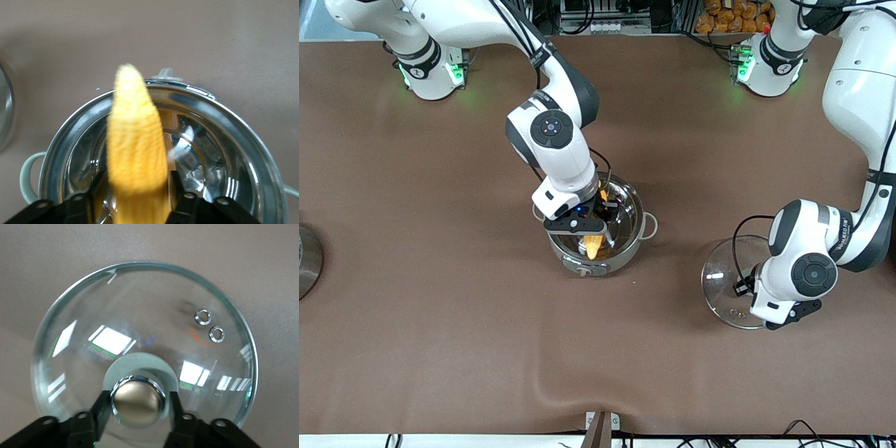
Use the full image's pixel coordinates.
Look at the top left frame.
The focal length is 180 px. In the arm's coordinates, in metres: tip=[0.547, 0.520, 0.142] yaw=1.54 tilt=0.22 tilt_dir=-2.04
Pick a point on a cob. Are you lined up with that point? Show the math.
Cob: pixel (136, 149)
Where the gripper would land: (138, 178)
Error right in the image ≈ 0.000 m
Error up in the image ≈ 0.028 m
Image right, in the arm's axes = (cos(yaw), sin(yaw)) = (cos(1.54), sin(1.54)) = (0.031, 1.000)
Image up, in the arm's axes = (-sin(yaw), cos(yaw)) = (-1.000, 0.031)
Move = error right × image right + error up × image up = 0.000 × (0.031, 1.000) + 0.028 × (-1.000, 0.031) = (-0.028, 0.001) m
Target = tip + move = (0.547, 0.520) + (-0.028, 0.001) = (0.519, 0.521) m
Length of the move = √((-0.028)² + 0.001²) = 0.028 m
Lined up (within 0.02 m)? 0.028 ≥ 0.02, so no
